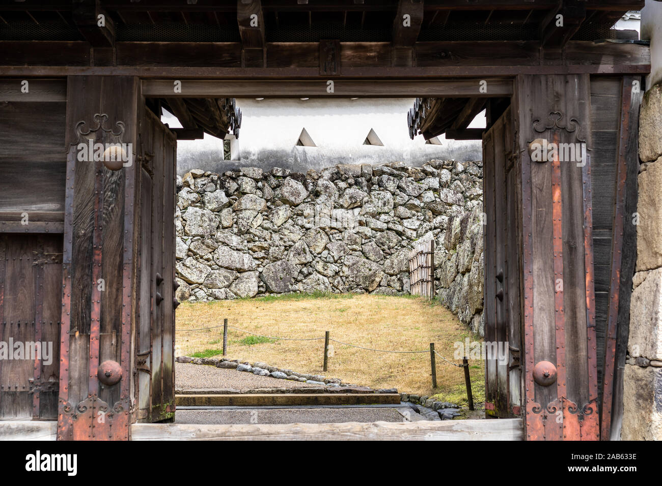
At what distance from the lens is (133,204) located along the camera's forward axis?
15.7 ft

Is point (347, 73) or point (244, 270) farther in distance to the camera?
point (244, 270)

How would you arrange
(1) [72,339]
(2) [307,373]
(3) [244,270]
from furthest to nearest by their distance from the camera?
(3) [244,270] → (2) [307,373] → (1) [72,339]

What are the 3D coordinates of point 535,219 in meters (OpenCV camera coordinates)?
(1.69, -0.19, 4.79)

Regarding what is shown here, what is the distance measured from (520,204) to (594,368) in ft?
4.74

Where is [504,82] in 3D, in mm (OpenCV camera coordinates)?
(1498, -1393, 5020)

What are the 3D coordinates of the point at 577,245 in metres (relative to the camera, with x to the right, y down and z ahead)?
(2.02, 0.02, 4.77)

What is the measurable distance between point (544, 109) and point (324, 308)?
11886 millimetres

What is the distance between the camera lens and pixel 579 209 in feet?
15.8

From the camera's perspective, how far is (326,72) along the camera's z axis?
4910 mm

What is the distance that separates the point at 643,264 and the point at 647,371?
85cm

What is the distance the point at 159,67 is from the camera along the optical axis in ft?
16.0

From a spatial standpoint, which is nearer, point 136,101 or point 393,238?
point 136,101

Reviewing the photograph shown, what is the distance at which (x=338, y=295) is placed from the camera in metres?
18.7

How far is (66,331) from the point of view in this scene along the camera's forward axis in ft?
15.2

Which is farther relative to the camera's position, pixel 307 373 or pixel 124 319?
pixel 307 373

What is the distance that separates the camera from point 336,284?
19.3 m

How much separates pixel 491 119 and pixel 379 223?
13.6 metres

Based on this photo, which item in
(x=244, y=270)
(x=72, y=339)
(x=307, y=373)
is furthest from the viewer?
(x=244, y=270)

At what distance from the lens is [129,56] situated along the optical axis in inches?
193

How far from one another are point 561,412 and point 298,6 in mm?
3852

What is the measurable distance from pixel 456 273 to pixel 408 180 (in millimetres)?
7100

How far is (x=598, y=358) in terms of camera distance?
4.76m
